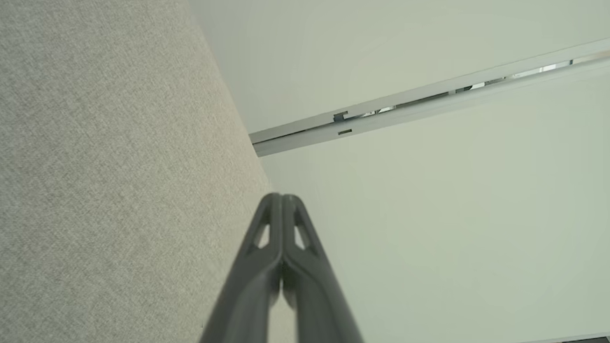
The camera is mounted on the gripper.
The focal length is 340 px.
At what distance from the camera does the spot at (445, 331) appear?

128.5 cm.

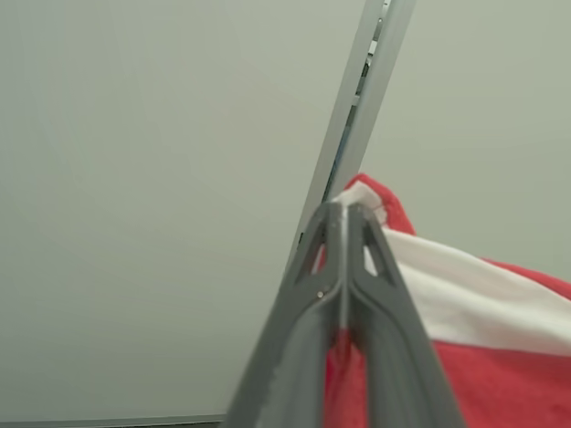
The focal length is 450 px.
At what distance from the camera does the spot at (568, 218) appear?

96.1 cm.

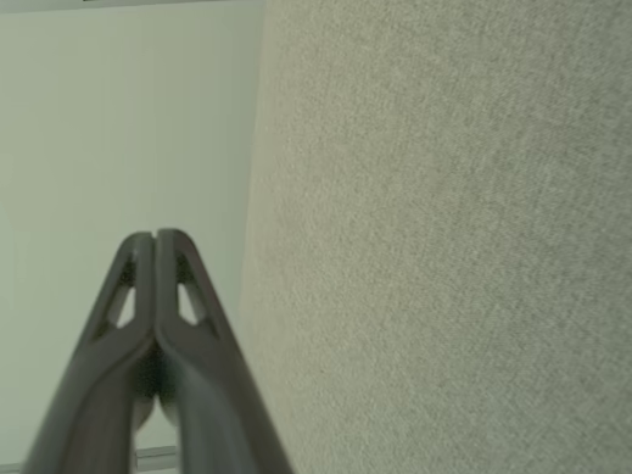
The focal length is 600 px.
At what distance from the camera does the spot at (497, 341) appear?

22.8 cm.

